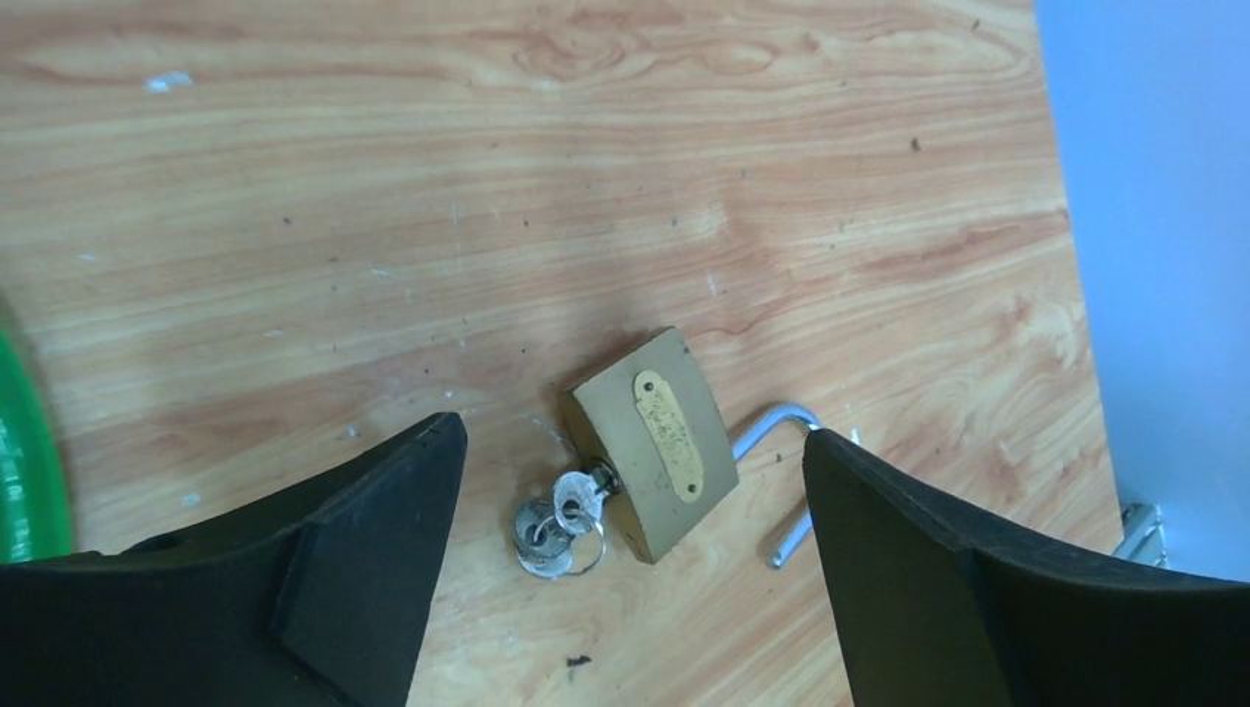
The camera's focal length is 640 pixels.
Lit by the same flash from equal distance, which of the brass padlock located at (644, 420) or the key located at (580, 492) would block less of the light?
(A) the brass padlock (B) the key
B
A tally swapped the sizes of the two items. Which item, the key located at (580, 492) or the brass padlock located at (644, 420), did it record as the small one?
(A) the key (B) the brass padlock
B
